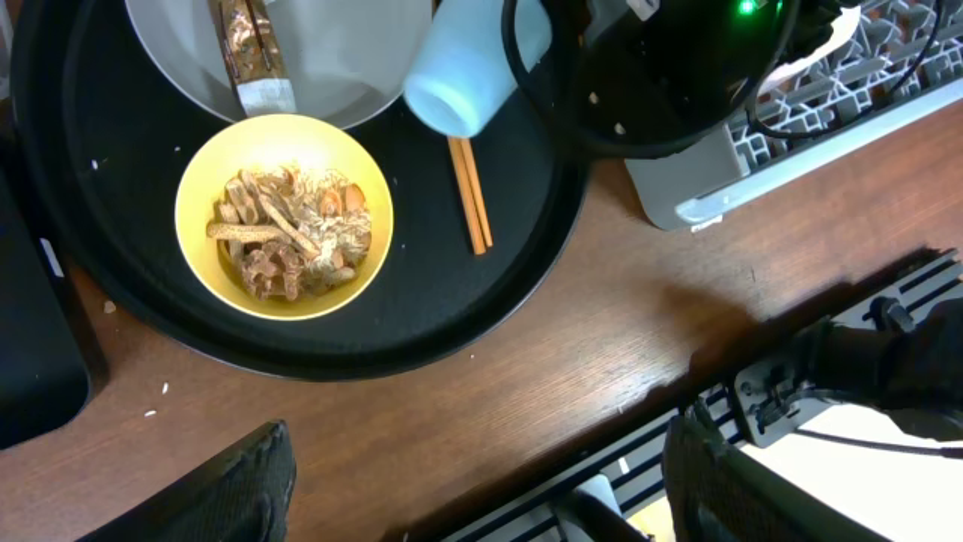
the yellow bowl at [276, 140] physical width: 0.12 m
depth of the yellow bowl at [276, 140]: 0.30 m
